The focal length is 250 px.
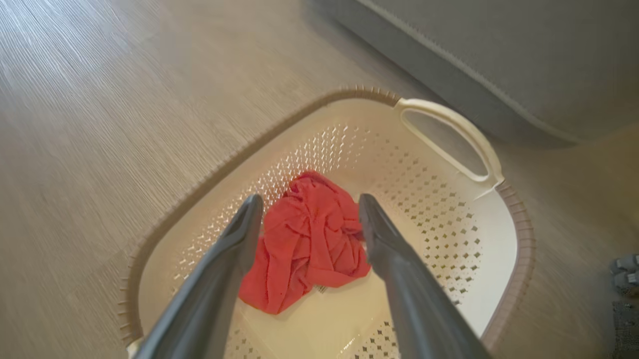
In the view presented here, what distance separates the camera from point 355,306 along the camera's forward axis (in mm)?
301

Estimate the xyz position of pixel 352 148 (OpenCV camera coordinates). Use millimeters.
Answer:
(41, -29, 292)

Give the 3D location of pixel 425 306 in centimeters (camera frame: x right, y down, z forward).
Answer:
(2.7, 3.4, 6.1)

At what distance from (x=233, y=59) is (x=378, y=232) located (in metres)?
0.477

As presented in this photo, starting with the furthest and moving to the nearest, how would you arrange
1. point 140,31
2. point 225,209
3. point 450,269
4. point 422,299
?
point 140,31 → point 450,269 → point 225,209 → point 422,299

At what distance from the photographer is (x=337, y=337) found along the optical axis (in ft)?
0.941

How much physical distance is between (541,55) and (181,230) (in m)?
0.363

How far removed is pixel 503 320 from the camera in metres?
0.177

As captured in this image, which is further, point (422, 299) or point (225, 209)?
point (225, 209)

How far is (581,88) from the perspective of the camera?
0.723 ft

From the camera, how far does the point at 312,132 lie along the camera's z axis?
24.0 centimetres

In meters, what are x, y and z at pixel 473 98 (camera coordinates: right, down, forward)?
(0.202, -0.097, 0.313)

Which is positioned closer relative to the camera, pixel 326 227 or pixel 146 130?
pixel 326 227

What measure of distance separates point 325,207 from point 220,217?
113 mm

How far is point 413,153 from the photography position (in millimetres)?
256

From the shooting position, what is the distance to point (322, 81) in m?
0.447

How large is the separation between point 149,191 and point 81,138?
161 mm

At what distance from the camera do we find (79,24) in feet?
1.579

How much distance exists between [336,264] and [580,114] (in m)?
0.300

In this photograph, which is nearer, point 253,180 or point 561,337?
point 253,180

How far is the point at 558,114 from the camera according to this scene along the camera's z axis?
0.249 m

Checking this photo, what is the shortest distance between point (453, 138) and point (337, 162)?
9.20 inches

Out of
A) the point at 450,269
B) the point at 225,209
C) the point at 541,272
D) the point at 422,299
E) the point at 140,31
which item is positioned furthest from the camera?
the point at 140,31
